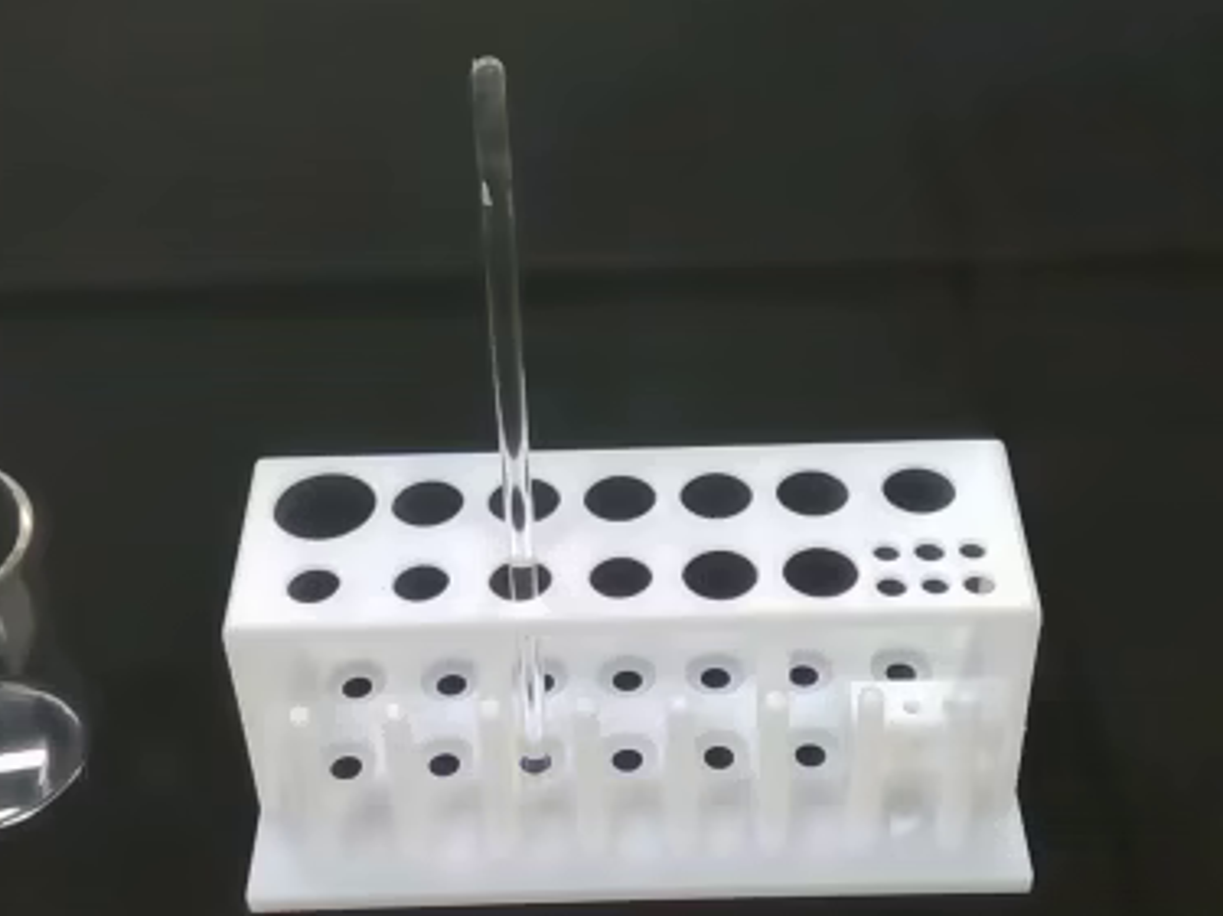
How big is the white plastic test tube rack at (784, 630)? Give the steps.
Actual size ≈ 22.6 cm
Edges: (237, 685), (1032, 664)
Size in the image = √((1032 − 237)² + (685 − 664)²) = 795 px
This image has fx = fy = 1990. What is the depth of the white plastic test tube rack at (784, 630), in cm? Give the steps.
Distance from the camera = focal length × actual size ÷ size in the image = 1990 × 22.6 ÷ 795 = 56.6 cm
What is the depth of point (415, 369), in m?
0.767
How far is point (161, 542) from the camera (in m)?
0.698
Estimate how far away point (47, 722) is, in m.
0.603
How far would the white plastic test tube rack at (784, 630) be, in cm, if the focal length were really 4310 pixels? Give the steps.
Distance from the camera = focal length × actual size ÷ size in the image = 4310 × 22.6 ÷ 795 = 122.5 cm
